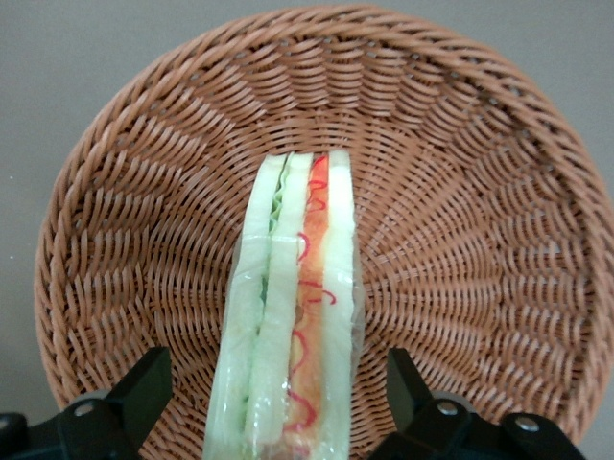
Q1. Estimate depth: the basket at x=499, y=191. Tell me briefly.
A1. 207 millimetres.

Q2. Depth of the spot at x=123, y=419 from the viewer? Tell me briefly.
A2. The camera is 112 millimetres from the spot at x=123, y=419.

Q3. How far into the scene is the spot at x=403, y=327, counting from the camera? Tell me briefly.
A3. Close to 229 millimetres.

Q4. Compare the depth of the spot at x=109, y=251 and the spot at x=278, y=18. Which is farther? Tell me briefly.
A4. Farther: the spot at x=109, y=251

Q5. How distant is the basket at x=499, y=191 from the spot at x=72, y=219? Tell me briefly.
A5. They're about 226 millimetres apart.

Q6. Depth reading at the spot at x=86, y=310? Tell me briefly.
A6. Somewhere near 200 millimetres.

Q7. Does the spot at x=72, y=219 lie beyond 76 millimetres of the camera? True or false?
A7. True.

